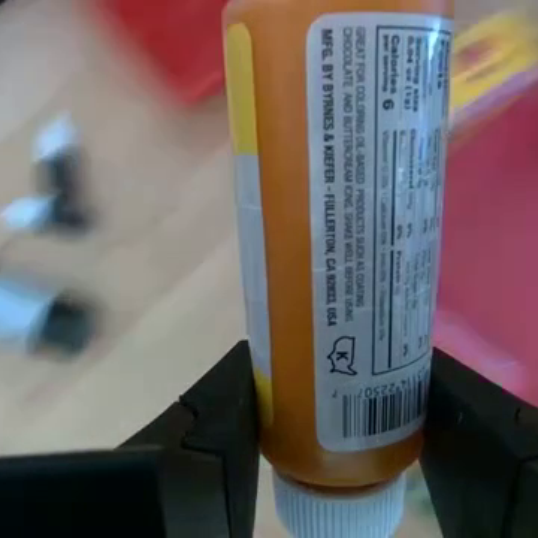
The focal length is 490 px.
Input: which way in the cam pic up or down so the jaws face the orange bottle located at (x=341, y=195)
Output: up
